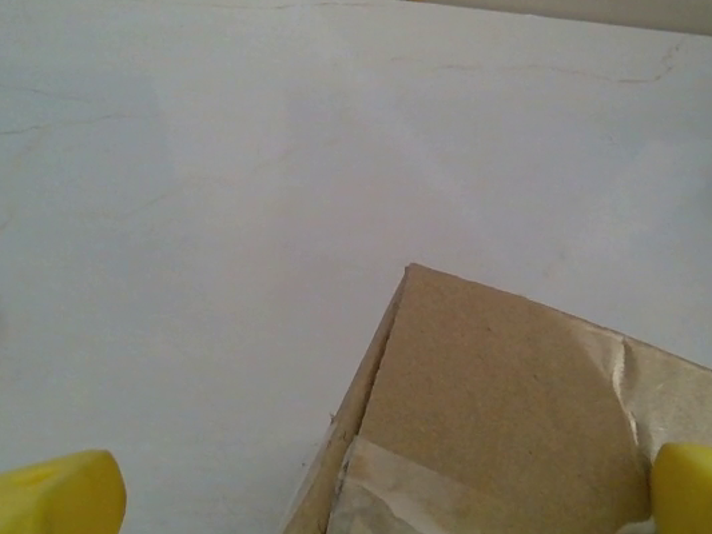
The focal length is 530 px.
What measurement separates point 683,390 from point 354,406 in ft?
0.206

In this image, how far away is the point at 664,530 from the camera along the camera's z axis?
8.7cm

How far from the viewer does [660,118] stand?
14.85 inches

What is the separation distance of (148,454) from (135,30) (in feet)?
0.913

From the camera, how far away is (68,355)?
0.242 metres

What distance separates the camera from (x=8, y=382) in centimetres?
23.3

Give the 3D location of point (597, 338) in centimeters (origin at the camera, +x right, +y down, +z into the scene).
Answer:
(4.7, 1.4, 10.0)

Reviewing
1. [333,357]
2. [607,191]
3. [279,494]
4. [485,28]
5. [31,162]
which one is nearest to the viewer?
[279,494]

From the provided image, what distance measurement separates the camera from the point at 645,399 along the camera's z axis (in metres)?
0.096

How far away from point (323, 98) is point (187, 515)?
9.98 inches

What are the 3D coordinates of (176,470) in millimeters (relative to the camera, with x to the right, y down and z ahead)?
(-76, 87, 223)

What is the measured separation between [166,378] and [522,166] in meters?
0.245

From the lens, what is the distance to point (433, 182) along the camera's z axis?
1.048ft

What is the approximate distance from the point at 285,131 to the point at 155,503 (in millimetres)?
216

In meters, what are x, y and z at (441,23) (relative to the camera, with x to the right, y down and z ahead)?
(0.065, -0.185, 0.401)

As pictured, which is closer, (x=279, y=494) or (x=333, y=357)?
(x=279, y=494)

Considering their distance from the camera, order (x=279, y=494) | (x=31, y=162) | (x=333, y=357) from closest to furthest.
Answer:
(x=279, y=494), (x=333, y=357), (x=31, y=162)

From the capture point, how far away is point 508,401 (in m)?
0.094

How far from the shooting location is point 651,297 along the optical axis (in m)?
0.297

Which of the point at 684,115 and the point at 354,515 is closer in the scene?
the point at 354,515

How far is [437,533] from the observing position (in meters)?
0.082

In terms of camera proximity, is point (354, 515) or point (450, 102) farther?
point (450, 102)

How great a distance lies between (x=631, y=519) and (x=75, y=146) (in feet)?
1.043
